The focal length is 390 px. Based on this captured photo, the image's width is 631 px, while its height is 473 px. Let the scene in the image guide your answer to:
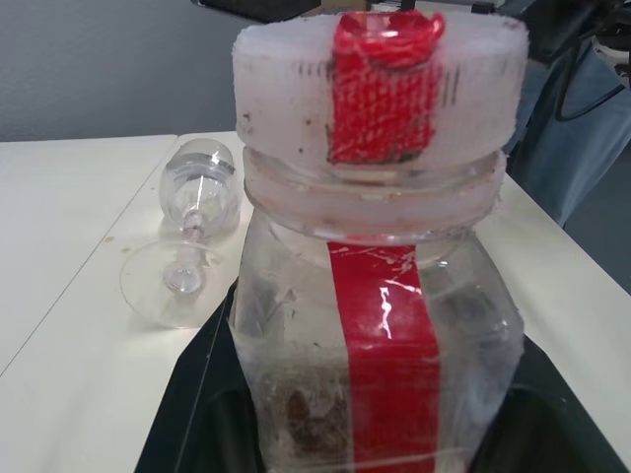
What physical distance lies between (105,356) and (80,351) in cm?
2.0

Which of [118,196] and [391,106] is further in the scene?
[118,196]

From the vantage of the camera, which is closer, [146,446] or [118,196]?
[146,446]

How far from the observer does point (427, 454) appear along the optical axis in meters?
0.06

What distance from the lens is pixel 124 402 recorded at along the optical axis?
220mm

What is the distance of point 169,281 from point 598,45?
13.88 inches

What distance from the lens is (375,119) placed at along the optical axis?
2.46 inches

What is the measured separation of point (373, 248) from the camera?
62mm

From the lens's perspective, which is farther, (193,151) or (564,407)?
(193,151)

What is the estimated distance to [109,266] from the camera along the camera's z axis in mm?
317

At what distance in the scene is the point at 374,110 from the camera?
0.205 ft

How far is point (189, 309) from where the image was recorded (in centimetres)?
27.0

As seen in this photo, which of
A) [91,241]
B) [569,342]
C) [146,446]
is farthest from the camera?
[91,241]

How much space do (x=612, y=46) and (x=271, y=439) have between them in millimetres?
337

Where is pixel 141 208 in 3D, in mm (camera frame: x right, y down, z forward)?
(-177, -30, 391)

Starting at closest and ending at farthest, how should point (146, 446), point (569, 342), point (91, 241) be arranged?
point (146, 446) < point (569, 342) < point (91, 241)

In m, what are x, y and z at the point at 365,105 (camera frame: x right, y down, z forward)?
(0.008, -0.021, 0.062)

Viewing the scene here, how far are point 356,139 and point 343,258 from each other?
19mm

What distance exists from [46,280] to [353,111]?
338 mm

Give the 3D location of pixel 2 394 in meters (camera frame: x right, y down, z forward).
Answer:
(-0.187, 0.093, 0.228)

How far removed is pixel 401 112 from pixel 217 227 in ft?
0.96

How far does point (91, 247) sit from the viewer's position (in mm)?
343

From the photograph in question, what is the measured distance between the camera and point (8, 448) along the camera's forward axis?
202 millimetres
